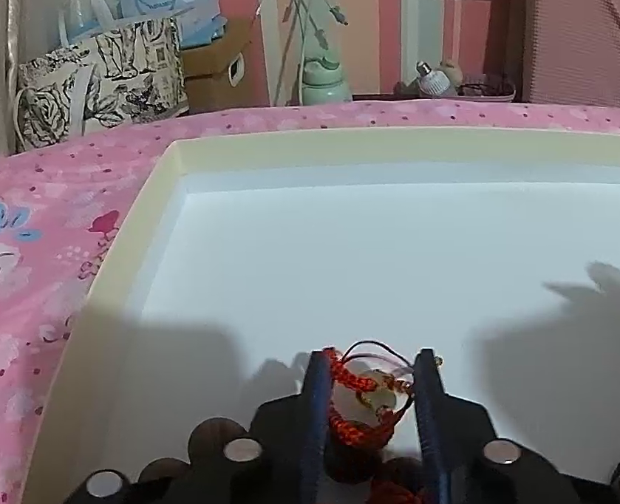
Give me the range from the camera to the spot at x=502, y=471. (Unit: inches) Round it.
3 in

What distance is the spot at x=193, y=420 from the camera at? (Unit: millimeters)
150 mm

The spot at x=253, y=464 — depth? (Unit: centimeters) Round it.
7 cm

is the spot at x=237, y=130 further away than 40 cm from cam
nope

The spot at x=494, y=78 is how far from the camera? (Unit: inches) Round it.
35 in

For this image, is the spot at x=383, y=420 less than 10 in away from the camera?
yep

